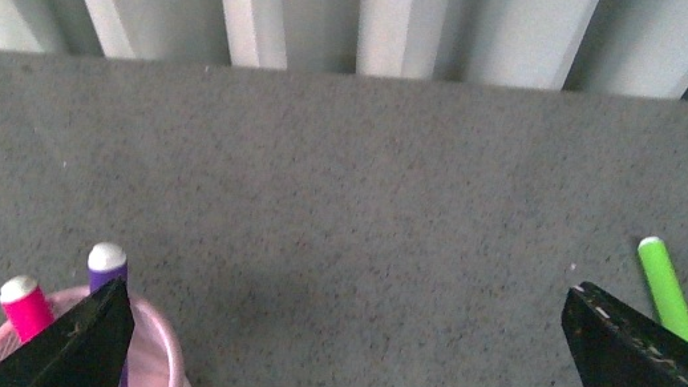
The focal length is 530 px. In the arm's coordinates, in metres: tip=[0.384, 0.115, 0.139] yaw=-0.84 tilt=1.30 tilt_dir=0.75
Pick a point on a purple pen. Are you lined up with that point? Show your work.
Purple pen: pixel (101, 267)
Spot straight below the gripper: below the picture
Gap right in the picture: about -0.097 m
Gap up in the picture: about 0.073 m
Picture right, in the arm's axes = (cos(yaw), sin(yaw)) = (cos(-0.84), sin(-0.84)) = (0.667, -0.745)
Picture up, in the arm's axes = (-sin(yaw), cos(yaw)) = (0.745, 0.667)
Move = gap right * picture right + gap up * picture up = -0.097 * (0.667, -0.745) + 0.073 * (0.745, 0.667) = (-0.010, 0.121) m
Target = tip + move = (0.384, 0.115) + (-0.010, 0.121) = (0.374, 0.236) m
Distance to move = sqrt((-0.010)^2 + 0.121^2) = 0.121 m
Lined up (within 0.02 m)? 0.121 >= 0.02, so no
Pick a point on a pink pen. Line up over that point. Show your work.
Pink pen: pixel (24, 305)
Spot straight below the gripper: below the picture
Gap right in the picture: about -0.118 m
Gap up in the picture: about 0.051 m
Picture right, in the arm's axes = (cos(yaw), sin(yaw)) = (cos(-0.84), sin(-0.84)) = (0.667, -0.745)
Picture up, in the arm's axes = (-sin(yaw), cos(yaw)) = (0.745, 0.667)
Move = gap right * picture right + gap up * picture up = -0.118 * (0.667, -0.745) + 0.051 * (0.745, 0.667) = (-0.041, 0.122) m
Target = tip + move = (0.384, 0.115) + (-0.041, 0.122) = (0.343, 0.237) m
Distance to move = sqrt((-0.041)^2 + 0.122^2) = 0.129 m
Lined up to begin with (within 0.02 m)? 0.129 >= 0.02, so no
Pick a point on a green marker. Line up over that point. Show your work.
Green marker: pixel (674, 314)
Spot straight below the gripper: below the picture
Gap right in the picture: about 0.217 m
Gap up in the picture: about 0.115 m
Picture right, in the arm's axes = (cos(yaw), sin(yaw)) = (cos(-0.84), sin(-0.84)) = (0.667, -0.745)
Picture up, in the arm's axes = (-sin(yaw), cos(yaw)) = (0.745, 0.667)
Move = gap right * picture right + gap up * picture up = 0.217 * (0.667, -0.745) + 0.115 * (0.745, 0.667) = (0.230, -0.085) m
Target = tip + move = (0.384, 0.115) + (0.230, -0.085) = (0.614, 0.030) m
Distance to move = sqrt(0.230^2 + (-0.085)^2) = 0.245 m
Lined up to begin with (within 0.02 m)? 0.245 >= 0.02, so no
